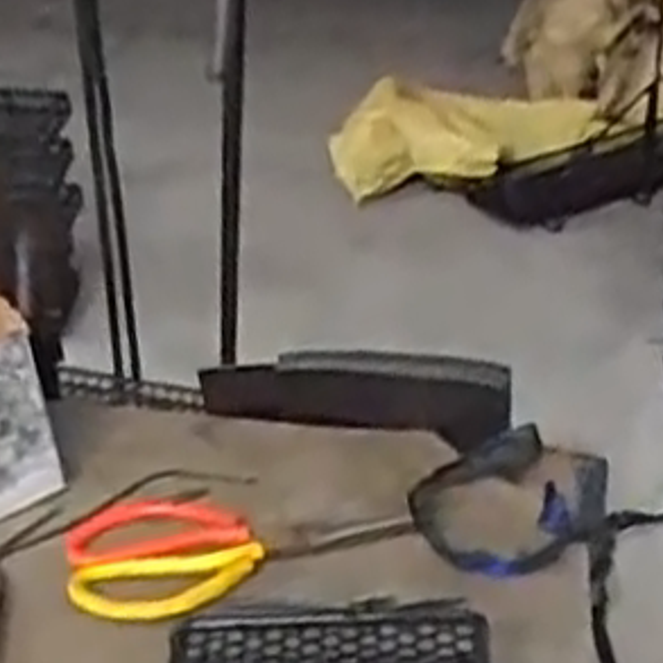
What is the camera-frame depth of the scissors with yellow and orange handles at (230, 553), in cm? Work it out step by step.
Edge pixels: (65, 535), (407, 533)
True span across the line of sight ≈ 19.8 cm
Span in pixels = √((407 − 65)² + (535 − 533)²) = 342 px
Focal length ≈ 1410 px
Depth = focal length × true span / span in pixels = 1410 × 19.8 / 342 = 81.6 cm
